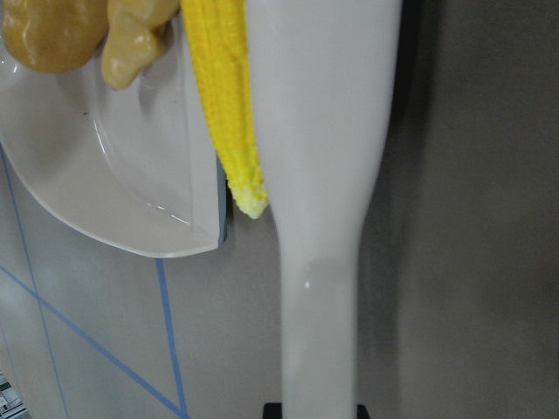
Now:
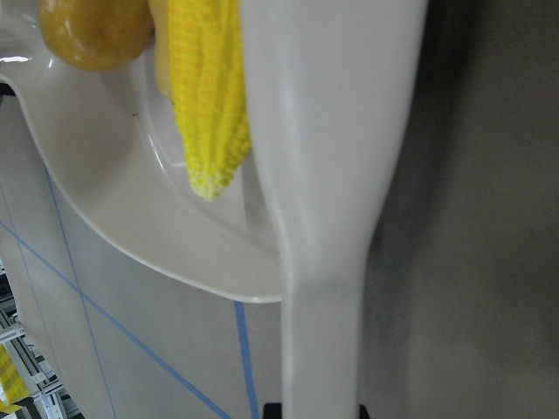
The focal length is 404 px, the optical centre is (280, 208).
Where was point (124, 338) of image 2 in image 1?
[77, 338]
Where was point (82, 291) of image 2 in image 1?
[40, 298]
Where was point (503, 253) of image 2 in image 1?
hidden
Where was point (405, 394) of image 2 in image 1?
[279, 336]
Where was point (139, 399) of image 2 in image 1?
[91, 399]
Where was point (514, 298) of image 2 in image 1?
hidden
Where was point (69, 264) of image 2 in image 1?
[29, 273]
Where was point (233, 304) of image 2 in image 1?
[161, 284]
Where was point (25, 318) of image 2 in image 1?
out of view
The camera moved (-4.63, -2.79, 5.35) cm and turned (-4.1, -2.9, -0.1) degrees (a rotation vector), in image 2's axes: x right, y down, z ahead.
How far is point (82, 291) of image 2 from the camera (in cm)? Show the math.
Match in image 1: (40, 298)
Lens distortion: small
Without the rotation = (40, 298) rotated by (4.1, 2.9, 0.1) degrees = (70, 266)
Shift in y = 266 - 291 = -25 px
Pixels from centre = 266 - 208 = 58 px
Depth = (focal length × move down - pixels from centre × move ahead) / shift = (404 × (-2.79) - 58 × 5.35) / (-25) = (-1127.16 - 310.3) / (-25) = -1437.46 / (-25) = 57.5 cm
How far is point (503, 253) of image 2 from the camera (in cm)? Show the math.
Match in image 1: hidden, so can't triangulate
Depth by eye ≈ 13.5 cm
